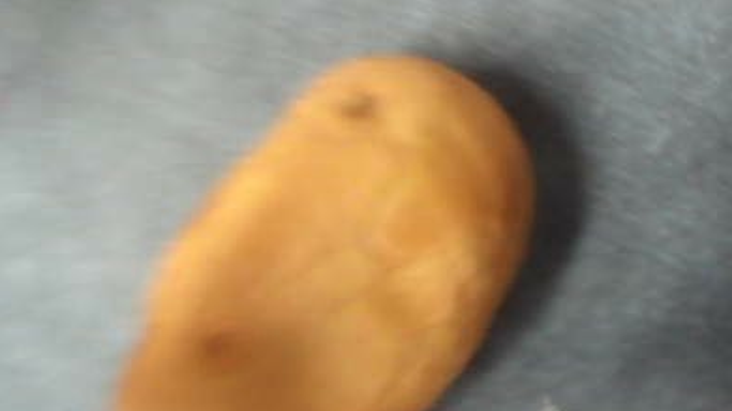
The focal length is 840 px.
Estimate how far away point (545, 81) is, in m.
0.18
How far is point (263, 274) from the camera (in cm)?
14.2
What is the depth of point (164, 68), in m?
0.21
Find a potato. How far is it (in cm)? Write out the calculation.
Position in the image: (336, 278)
Edges: (211, 193), (438, 392)
Span in pixels = sqrt((438 - 211)^2 + (392 - 193)^2) = 302 px
True span ≈ 5.3 cm
Distance = focal length * true span / span in pixels = 840 * 5.3 / 302 = 14.7 cm
